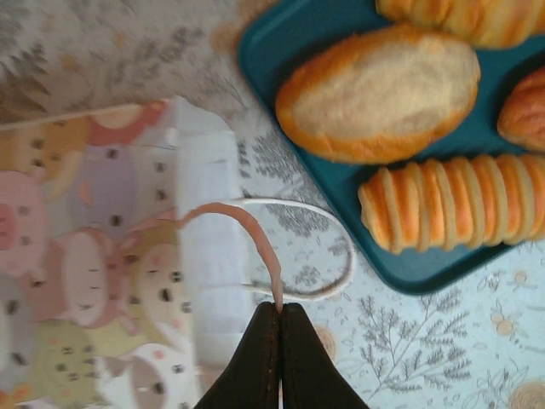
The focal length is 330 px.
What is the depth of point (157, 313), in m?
0.194
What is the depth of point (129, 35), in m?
0.311
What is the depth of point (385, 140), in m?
0.225
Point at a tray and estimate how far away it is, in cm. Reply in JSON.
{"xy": [298, 29], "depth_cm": 28.3}
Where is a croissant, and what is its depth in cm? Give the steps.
Pixel: (481, 200)
Endpoints: (450, 160), (456, 245)
Size in the image = sqrt((456 - 450)^2 + (245 - 160)^2) = 85 px
Physical size: about 6.1 cm
Depth = focal length * physical size / size in the image = 330 * 6.1 / 85 = 23.7 cm
